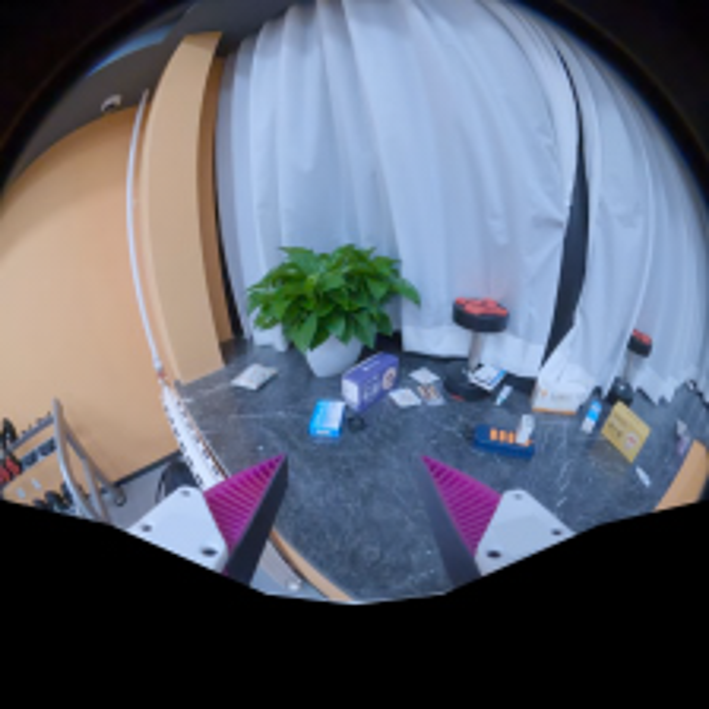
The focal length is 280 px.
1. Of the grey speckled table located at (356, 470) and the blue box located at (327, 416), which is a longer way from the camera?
The blue box
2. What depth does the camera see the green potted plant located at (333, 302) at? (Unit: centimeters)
Around 67.3cm
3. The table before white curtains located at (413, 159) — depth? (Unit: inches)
Around 21.7in
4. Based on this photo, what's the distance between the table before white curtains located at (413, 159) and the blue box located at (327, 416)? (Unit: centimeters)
Around 68.5cm
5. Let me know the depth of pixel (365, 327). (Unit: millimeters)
Around 736mm
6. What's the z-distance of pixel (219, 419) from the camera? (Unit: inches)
Around 27.9in
